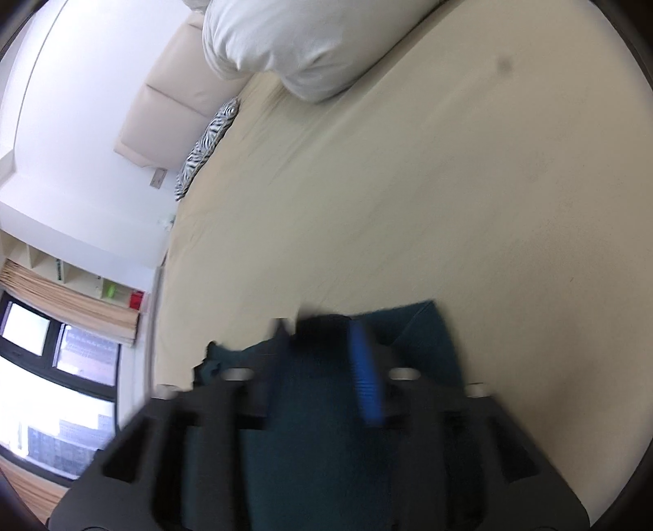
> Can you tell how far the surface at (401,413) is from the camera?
6.4 cm.
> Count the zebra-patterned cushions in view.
One.
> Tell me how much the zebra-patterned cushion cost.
The photo can't show its price.
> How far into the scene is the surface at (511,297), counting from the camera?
9.5 cm.
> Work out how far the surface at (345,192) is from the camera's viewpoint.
20.1 cm.
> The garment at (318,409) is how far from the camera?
14.3 cm.
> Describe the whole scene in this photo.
A tilted, wide-angle view shows a large bed-like surface with a plain beige cover and a white pillow at the top. A black gripper at the bottom is over dark teal fabric. On the left are a padded beige panel, a zebra-patterned cushion, shelves and a dark-framed window with a blind.
